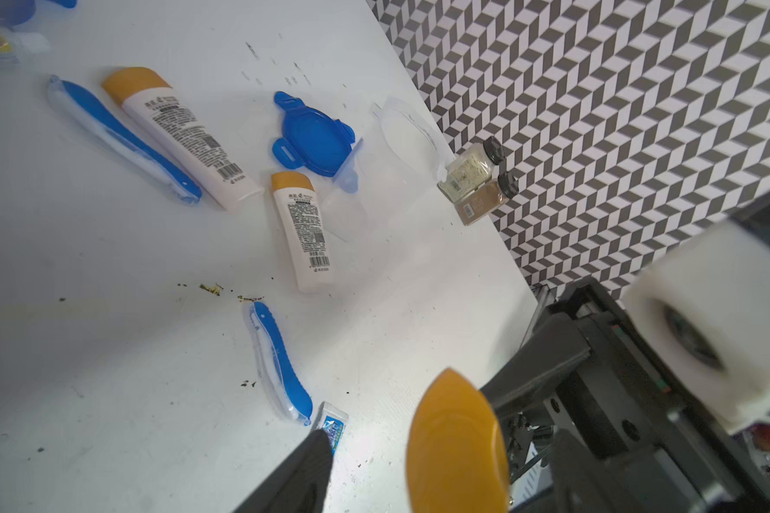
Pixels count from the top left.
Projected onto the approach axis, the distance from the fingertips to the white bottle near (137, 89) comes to 21 centimeters.
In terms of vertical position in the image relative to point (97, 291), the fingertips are further down.
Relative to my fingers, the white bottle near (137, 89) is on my left.
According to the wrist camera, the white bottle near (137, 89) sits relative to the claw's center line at 11 centimeters up.
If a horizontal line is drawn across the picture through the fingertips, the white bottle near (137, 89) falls above it.
